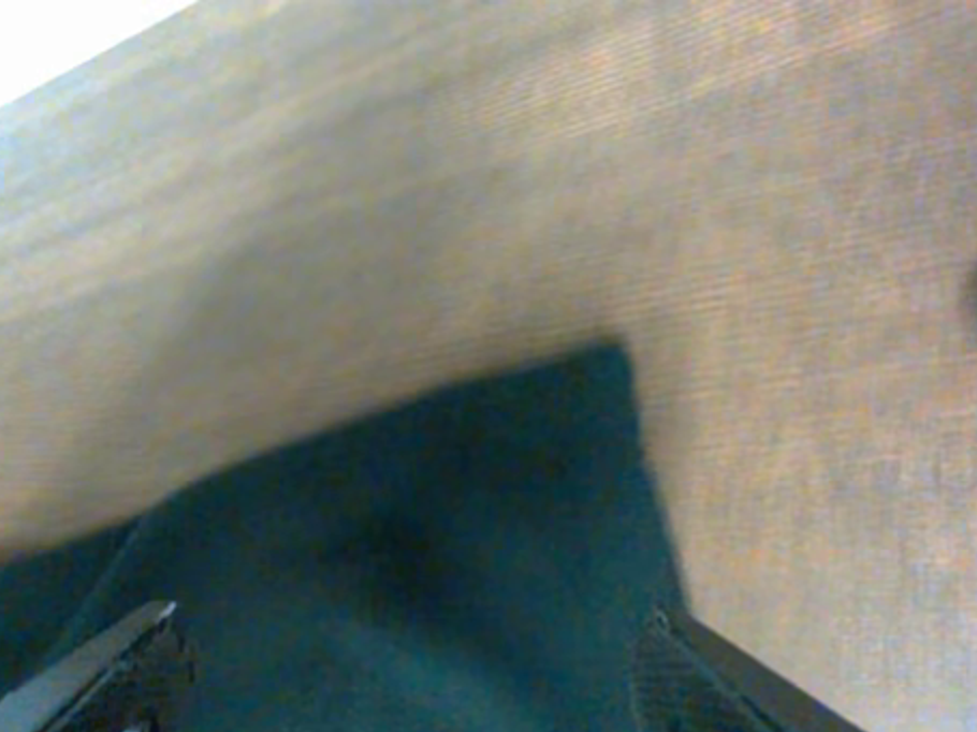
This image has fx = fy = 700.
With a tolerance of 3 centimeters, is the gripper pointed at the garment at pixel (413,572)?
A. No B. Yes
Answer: A. No
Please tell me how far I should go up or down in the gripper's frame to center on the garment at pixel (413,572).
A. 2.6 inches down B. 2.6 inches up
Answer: A. 2.6 inches down
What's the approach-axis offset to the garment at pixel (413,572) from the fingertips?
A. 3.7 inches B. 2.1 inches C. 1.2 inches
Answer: A. 3.7 inches
